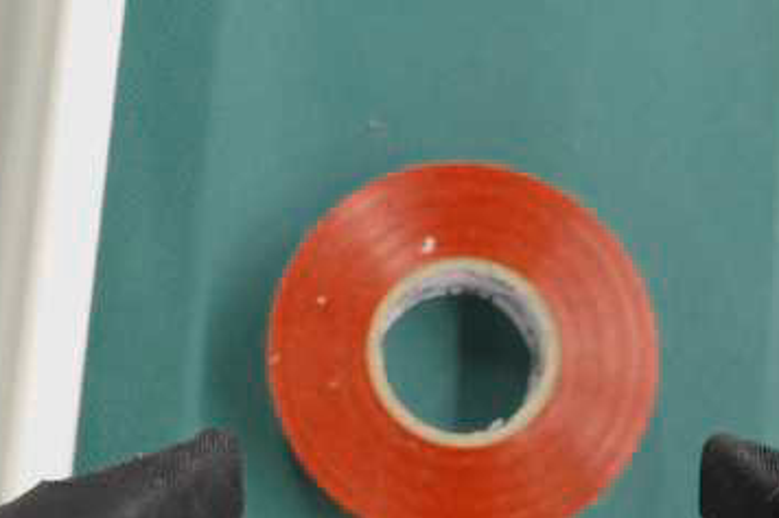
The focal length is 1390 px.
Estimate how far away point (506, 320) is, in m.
0.284
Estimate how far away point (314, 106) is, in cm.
28.8
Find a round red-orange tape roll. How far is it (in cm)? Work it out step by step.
Location: (425, 232)
Edges: (268, 356), (657, 356)
Span in pixels = 657 - 268 = 389 px
Real span ≈ 7.4 cm
Depth = focal length * real span / span in pixels = 1390 * 7.4 / 389 = 26.4 cm
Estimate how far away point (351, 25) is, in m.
0.292
